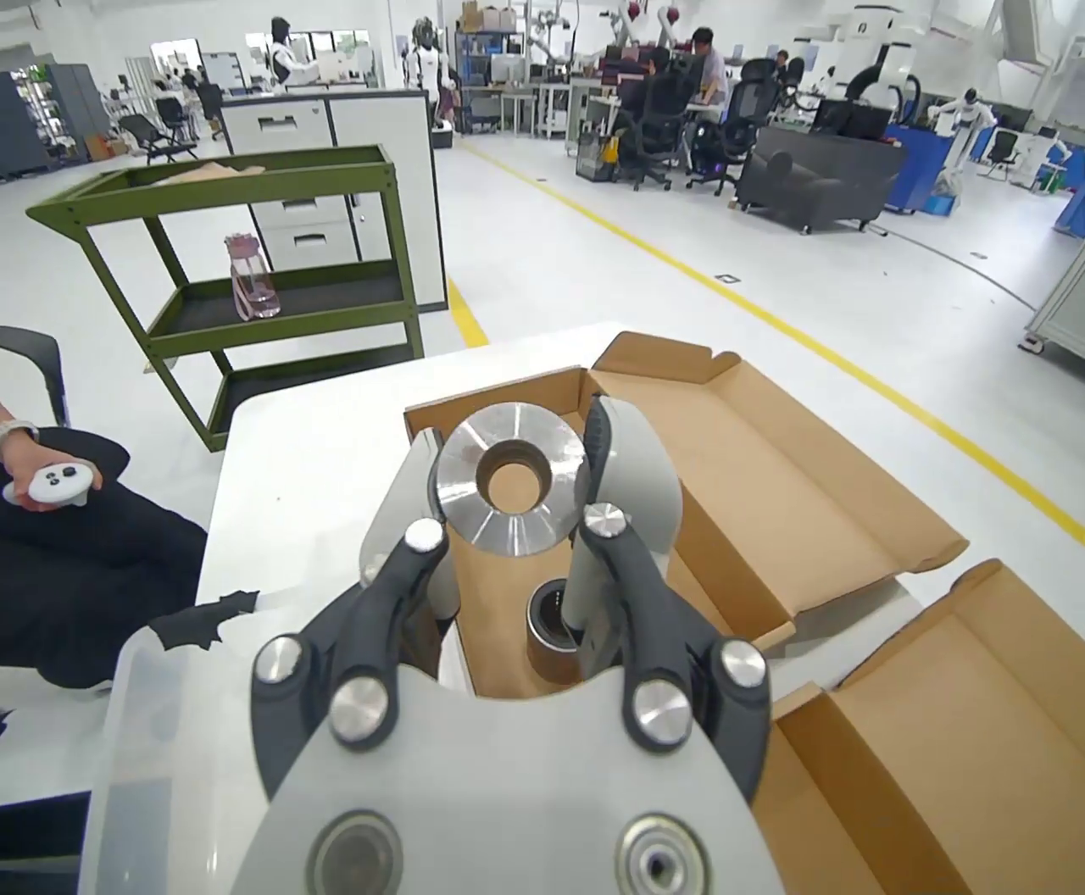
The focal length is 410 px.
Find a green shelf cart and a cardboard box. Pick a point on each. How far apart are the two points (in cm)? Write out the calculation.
Green shelf cart: at (367, 293), depth ~ 116.3 cm
Cardboard box: at (909, 819), depth ~ 18.3 cm
Offset across the image ~ 90.1 cm
Depth offset = 116.3 - 18.3 = 98.0 cm
Distance = sqrt(offset across the image**2 + depth offset**2) = sqrt(90.1**2 + 98.0**2) = 133.1 cm
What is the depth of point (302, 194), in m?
0.81
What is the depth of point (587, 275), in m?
2.16
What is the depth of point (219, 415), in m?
1.20
